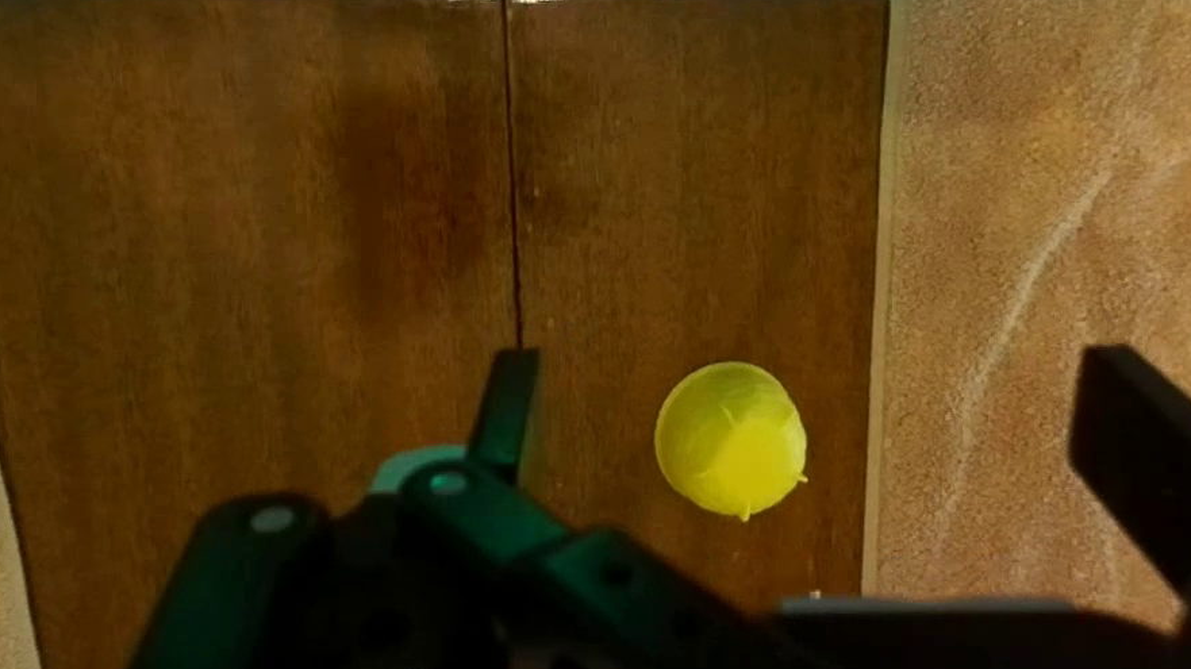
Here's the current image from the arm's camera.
Q1. In this picture, how far from the camera is the yellow bowl?
A1. 36.1 centimetres

Q2. Quick check: width of the yellow bowl?
A2. 6.0 centimetres

